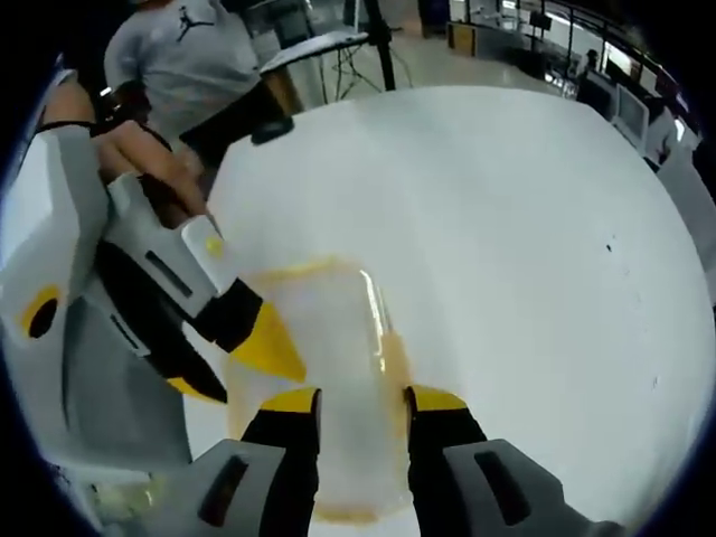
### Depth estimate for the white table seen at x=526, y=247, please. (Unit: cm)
21.4

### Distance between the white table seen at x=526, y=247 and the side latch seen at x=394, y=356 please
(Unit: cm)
18.4

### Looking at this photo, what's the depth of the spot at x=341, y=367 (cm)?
20.0

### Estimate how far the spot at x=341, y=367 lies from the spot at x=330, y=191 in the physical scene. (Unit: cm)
21.6

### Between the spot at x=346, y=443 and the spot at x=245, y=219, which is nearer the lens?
spot at x=346, y=443

